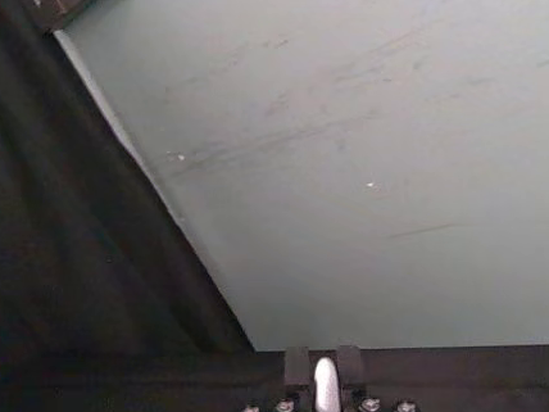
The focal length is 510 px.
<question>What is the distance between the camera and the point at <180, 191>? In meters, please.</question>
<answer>0.956</answer>
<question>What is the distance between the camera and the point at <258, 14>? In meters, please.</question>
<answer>0.689</answer>
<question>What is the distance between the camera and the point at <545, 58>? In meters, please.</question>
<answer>0.546</answer>
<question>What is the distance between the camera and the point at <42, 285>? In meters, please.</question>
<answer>0.909</answer>
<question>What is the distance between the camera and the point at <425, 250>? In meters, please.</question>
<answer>0.758</answer>
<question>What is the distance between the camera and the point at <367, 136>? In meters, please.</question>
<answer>0.705</answer>
